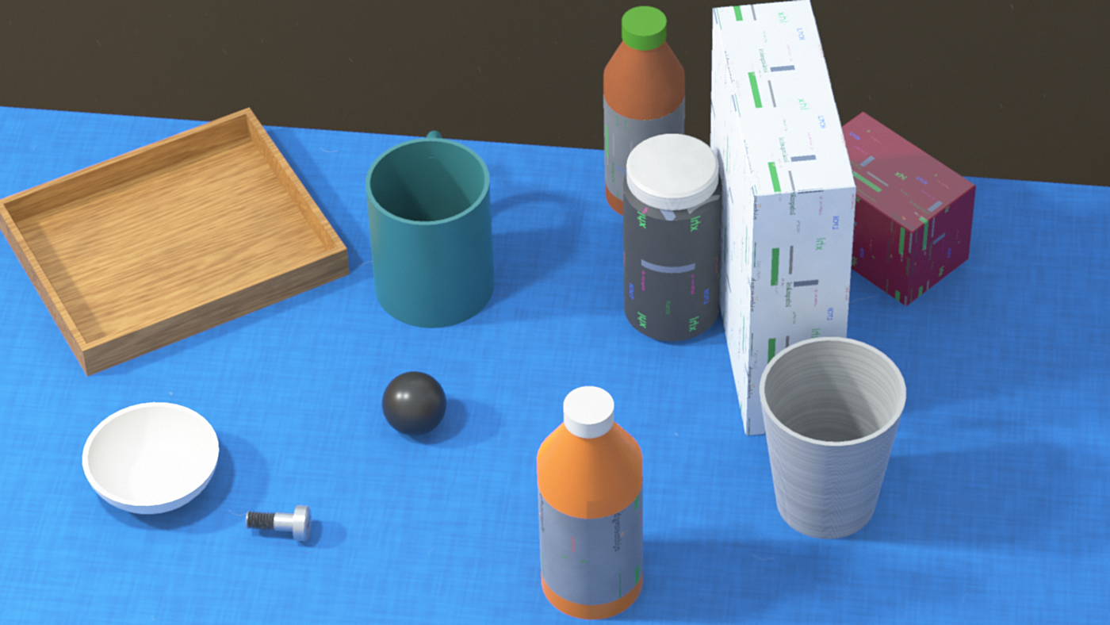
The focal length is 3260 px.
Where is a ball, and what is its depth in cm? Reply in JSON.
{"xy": [414, 403], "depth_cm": 213.2}
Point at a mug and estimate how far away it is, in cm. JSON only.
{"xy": [430, 254], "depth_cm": 217.6}
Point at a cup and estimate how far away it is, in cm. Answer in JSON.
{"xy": [830, 409], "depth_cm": 210.4}
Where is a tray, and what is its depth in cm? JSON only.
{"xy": [170, 240], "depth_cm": 228.7}
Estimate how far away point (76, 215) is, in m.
2.307
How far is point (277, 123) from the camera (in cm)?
286.1
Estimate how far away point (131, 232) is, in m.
2.293
